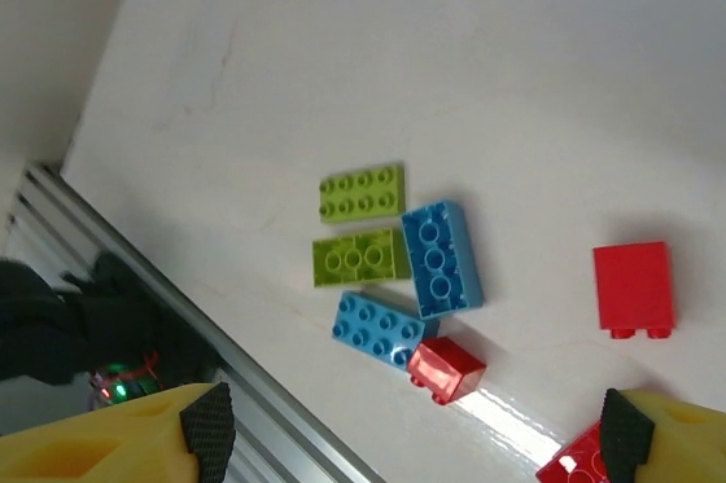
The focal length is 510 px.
**If this scene were split into depth-ordered layers for compositing, would the layer for the green brick at (362, 192) sit above the layer for the red brick at (632, 288)?**
no

**Does nudging the red brick at (632, 288) toward the right edge of the picture mean closing in on the green brick at (362, 192) sideways?**
no

**Does moving the red brick at (632, 288) a short way to the left in the image take it farther from the blue brick at (444, 259)?**
no

**Reading the photo row by row from the bottom, which of the green brick at (362, 192) or the red brick at (632, 288) would you reach first?**
the red brick

